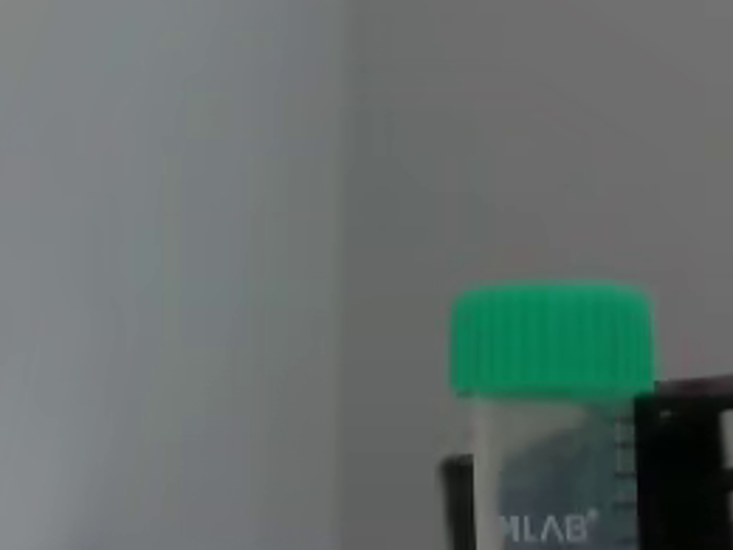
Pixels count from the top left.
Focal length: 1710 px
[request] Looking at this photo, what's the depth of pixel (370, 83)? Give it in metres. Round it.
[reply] Approx. 1.32 m.
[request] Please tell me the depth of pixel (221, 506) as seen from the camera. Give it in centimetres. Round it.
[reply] Approx. 108 cm.
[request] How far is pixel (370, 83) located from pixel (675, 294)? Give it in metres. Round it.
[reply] Approx. 0.27 m.
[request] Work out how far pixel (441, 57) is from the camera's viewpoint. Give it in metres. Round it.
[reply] Approx. 1.31 m.
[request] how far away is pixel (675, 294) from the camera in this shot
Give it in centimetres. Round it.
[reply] Approx. 129 cm.
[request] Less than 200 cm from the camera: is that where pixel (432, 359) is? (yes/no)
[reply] Yes.
